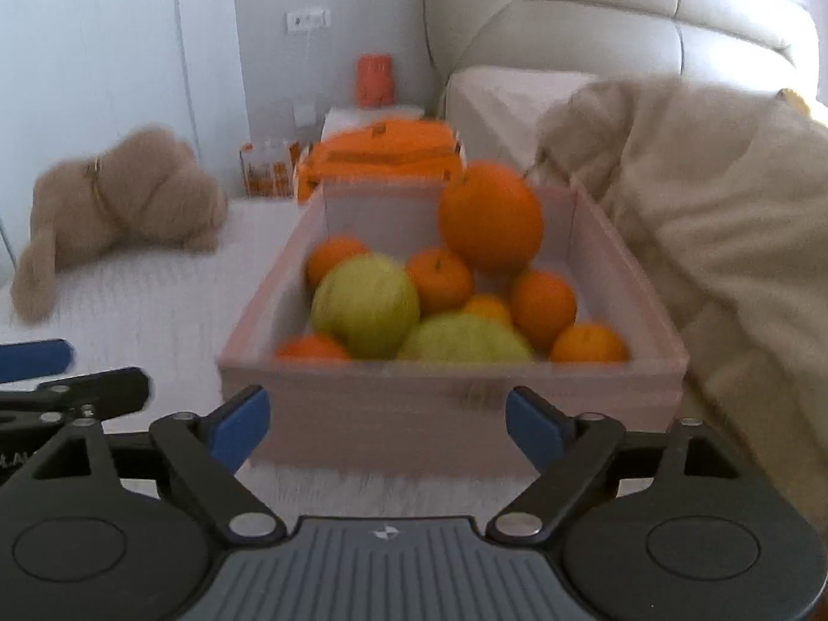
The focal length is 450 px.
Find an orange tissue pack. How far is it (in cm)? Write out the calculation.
Position in the image: (381, 153)
Edge pixels: (298, 167), (456, 143)
Apparent span = sqrt((456 - 298)^2 + (167 - 143)^2) = 160 px
Physical span ≈ 14.2 cm
Depth = focal length * physical span / apparent span = 450 * 14.2 / 160 = 39.9 cm
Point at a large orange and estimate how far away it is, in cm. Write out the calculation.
Position in the image: (490, 226)
Edge pixels: (447, 181), (535, 256)
Apparent span = sqrt((535 - 447)^2 + (256 - 181)^2) = 116 px
Physical span ≈ 7.3 cm
Depth = focal length * physical span / apparent span = 450 * 7.3 / 116 = 28.3 cm
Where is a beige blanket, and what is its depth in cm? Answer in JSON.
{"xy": [744, 217], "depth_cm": 18.2}
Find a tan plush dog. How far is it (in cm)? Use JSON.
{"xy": [121, 217], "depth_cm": 36.4}
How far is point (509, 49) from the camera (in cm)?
128.2
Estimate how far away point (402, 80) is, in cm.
155.2
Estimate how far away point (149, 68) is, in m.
0.954
